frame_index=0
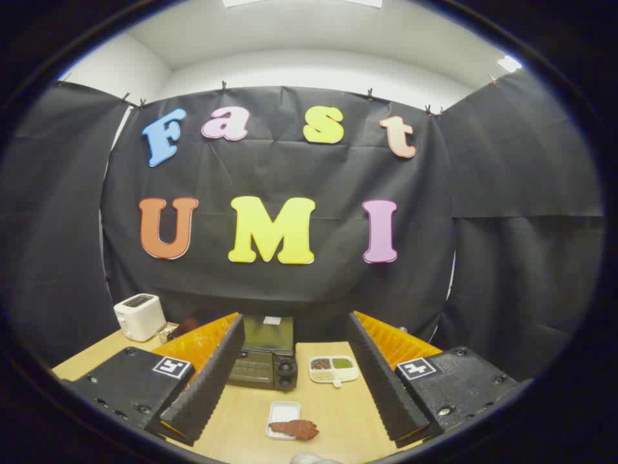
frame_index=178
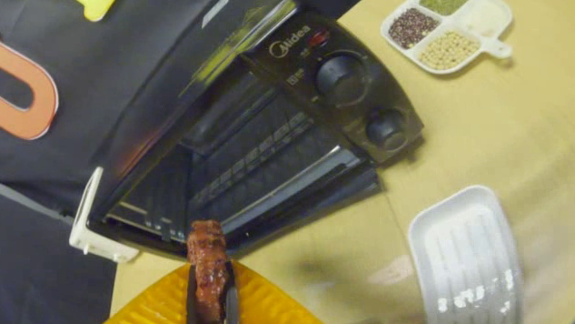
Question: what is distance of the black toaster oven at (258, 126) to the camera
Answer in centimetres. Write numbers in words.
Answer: Forty-one centimetres

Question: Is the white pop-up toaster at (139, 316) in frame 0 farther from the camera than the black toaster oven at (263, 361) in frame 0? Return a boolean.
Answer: True

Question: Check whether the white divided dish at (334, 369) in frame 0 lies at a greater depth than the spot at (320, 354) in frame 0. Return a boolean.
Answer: False

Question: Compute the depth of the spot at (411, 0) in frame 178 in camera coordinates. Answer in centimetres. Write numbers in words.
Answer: Thirty-four centimetres

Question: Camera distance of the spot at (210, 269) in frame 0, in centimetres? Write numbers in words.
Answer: Seventy-seven centimetres

